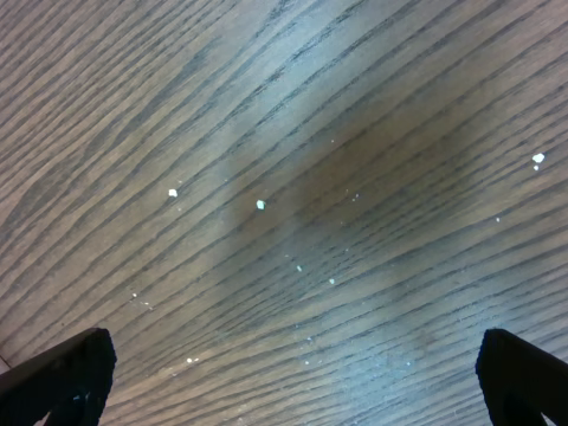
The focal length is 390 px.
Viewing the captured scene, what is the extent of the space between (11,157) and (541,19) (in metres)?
0.24

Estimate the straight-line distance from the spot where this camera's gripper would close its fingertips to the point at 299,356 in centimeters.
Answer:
11.1

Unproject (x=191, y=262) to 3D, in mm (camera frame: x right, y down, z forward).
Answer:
(-46, 24, 193)

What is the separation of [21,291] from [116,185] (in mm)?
91

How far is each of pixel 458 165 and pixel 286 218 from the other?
0.08 metres

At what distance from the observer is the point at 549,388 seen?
0.07 metres

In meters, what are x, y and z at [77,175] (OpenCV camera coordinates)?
(-0.101, -0.018, 0.189)

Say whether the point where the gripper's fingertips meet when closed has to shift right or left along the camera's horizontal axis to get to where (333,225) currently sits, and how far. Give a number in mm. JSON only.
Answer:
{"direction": "right", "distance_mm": 21}

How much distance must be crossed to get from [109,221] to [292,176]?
0.315 ft

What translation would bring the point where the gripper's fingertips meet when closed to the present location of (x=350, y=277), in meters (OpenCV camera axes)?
(0.030, -0.004, 0.087)

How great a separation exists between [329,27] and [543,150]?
0.10 metres

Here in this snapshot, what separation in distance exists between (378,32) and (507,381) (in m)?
0.13

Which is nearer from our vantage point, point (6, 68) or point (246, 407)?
point (6, 68)

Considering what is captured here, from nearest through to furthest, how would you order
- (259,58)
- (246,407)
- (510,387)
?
1. (510,387)
2. (259,58)
3. (246,407)

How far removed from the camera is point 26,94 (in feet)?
0.59

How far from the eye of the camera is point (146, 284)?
0.20 m

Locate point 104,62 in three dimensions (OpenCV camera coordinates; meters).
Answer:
(-0.080, -0.067, 0.171)

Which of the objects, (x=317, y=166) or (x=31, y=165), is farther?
(x=31, y=165)

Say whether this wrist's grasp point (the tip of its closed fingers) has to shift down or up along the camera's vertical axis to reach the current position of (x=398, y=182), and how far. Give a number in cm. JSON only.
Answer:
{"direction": "up", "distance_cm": 4.8}

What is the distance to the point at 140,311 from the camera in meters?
0.21

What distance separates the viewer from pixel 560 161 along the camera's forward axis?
0.15m

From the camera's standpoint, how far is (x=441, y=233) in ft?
0.56

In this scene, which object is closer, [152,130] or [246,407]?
[152,130]

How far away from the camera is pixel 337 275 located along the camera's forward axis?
183 mm

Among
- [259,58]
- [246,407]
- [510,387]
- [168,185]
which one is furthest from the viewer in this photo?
[246,407]

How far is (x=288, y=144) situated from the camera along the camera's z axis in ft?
0.55

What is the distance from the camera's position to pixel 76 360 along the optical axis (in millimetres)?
82
